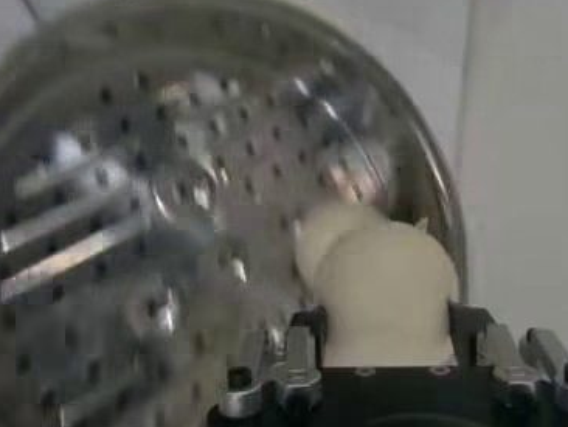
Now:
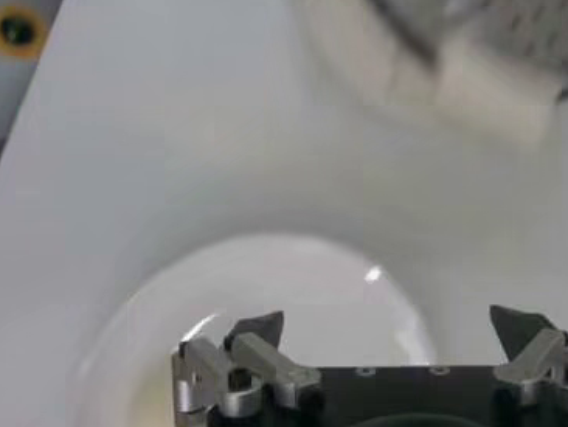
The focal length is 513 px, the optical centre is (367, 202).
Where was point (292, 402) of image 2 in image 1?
on the gripper
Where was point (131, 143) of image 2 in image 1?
out of view
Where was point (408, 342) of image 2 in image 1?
out of view
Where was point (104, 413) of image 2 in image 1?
out of view
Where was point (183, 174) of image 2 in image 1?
out of view
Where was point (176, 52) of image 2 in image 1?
out of view
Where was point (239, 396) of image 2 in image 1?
on the gripper
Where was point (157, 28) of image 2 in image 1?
out of view
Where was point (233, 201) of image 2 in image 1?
out of view
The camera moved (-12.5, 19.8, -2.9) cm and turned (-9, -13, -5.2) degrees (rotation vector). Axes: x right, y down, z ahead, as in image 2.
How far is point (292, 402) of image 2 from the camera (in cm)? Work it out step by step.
Same point in image 1: it moves with the camera, so can't triangulate
Depth by eye ≈ 14.5 cm
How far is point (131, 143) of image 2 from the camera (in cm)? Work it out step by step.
Same point in image 1: out of view, so can't triangulate
Depth by eye ≈ 42.0 cm
